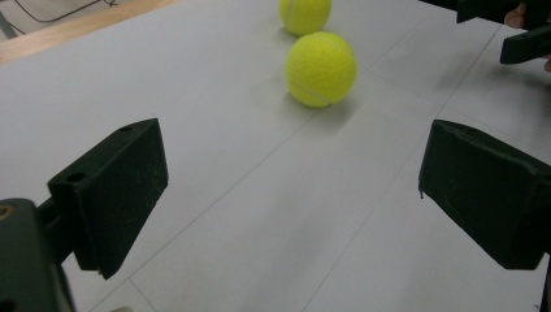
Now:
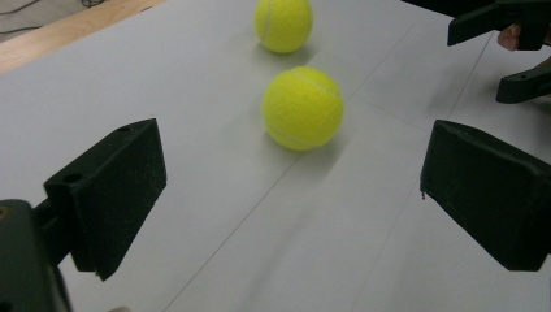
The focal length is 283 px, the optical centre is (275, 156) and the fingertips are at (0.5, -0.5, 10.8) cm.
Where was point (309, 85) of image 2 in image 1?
[327, 43]
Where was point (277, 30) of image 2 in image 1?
[299, 12]
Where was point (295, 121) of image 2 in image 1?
[314, 73]
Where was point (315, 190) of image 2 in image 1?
[328, 140]
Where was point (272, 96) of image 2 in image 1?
[294, 54]
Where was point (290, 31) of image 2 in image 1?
[311, 13]
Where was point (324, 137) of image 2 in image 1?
[339, 91]
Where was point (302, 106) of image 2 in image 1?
[320, 60]
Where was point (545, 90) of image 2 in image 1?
[544, 48]
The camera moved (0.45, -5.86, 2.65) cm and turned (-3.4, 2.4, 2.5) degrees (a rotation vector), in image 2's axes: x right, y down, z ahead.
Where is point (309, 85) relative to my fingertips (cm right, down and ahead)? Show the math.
In image 1: (327, 43)
Lens distortion: small
Corrected for the turn = (327, 43) rotated by (3.4, -2.4, -2.5) degrees = (311, 22)
Parallax in y = 22 - 85 = -63 px
Pixels from centre = 22 - 156 = -134 px
Depth = (focal length × move down - pixels from centre × move ahead) / parallax = (283 × (-5.86) - (-134) × 2.65) / (-63) = (-1658.38 - (-355.1)) / (-63) = -1303.28 / (-63) = 20.7 cm
Right of the camera = (x - centre x) × depth / focal length = (309 - 275) × 20.7 / 283 = 2.5 cm
Down from the camera = (y - centre y) × depth / focal length = (85 - 156) × 20.7 / 283 = -5.2 cm
Offset = (right, down, depth) - fingertips = (2.5, -5.2, 20.7) - (0.5, -0.5, 10.8) = (2.0, -4.7, 9.9) cm
Between the fingers? no
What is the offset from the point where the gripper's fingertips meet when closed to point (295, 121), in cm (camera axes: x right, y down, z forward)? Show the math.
In image 1: (314, 73)
Lens distortion: small
Corrected for the turn = (314, 73) rotated by (3.4, -2.4, -2.5) degrees = (299, 53)
Parallax in y = 53 - 121 = -68 px
Pixels from centre = 53 - 156 = -103 px
Depth = (focal length × move down - pixels from centre × move ahead) / parallax = (283 × (-5.86) - (-103) × 2.65) / (-68) = (-1658.38 - (-272.95)) / (-68) = -1385.43 / (-68) = 20.4 cm
Right of the camera = (x - centre x) × depth / focal length = (295 - 275) × 20.4 / 283 = 1.4 cm
Down from the camera = (y - centre y) × depth / focal length = (121 - 156) × 20.4 / 283 = -2.5 cm
Offset = (right, down, depth) - fingertips = (1.4, -2.5, 20.4) - (0.5, -0.5, 10.8) = (0.9, -2.0, 9.6) cm
Between the fingers? no
